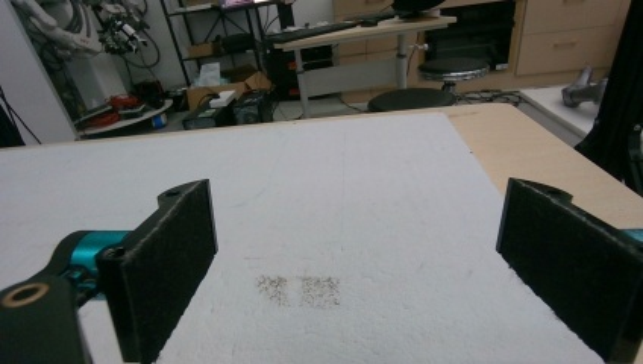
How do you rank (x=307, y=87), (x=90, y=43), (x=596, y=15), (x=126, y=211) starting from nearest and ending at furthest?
1. (x=126, y=211)
2. (x=307, y=87)
3. (x=596, y=15)
4. (x=90, y=43)

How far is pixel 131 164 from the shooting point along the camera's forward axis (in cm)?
40.1

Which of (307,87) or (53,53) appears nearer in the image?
(307,87)

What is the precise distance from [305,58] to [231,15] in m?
1.037

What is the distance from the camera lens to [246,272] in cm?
21.2

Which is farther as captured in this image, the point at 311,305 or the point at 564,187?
the point at 564,187

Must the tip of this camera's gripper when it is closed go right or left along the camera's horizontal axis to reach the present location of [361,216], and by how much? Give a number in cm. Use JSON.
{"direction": "right", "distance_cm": 2.2}

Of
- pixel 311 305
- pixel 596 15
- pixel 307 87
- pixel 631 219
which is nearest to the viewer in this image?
pixel 311 305

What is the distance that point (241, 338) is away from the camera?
0.555 feet

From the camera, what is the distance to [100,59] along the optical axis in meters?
2.729

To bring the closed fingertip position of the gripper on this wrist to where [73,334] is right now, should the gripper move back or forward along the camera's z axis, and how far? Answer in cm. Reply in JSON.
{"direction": "back", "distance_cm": 6.7}

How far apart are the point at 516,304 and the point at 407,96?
1.199 meters

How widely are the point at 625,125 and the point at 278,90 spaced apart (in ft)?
8.116

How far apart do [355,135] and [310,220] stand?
166 mm

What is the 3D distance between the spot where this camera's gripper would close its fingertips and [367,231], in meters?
0.126

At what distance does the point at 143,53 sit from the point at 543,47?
3.430 m

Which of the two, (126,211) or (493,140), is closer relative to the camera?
(126,211)

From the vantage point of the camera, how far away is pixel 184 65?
3108 millimetres

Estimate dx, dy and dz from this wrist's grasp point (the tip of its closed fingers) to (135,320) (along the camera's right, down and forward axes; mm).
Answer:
(-44, 20, -50)

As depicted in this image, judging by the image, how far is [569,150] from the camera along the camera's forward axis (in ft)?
1.087

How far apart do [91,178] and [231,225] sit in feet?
0.758

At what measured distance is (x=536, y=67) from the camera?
2478 millimetres

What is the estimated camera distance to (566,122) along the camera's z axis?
6.244 feet

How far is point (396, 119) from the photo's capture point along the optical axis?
41.8 cm

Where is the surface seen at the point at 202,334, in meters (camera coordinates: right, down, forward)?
(-0.063, 0.081, 0.175)

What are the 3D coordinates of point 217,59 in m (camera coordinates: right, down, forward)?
(-0.980, -1.153, 3.114)

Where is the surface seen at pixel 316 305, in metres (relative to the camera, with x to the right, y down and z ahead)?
(-0.003, 0.069, 0.182)
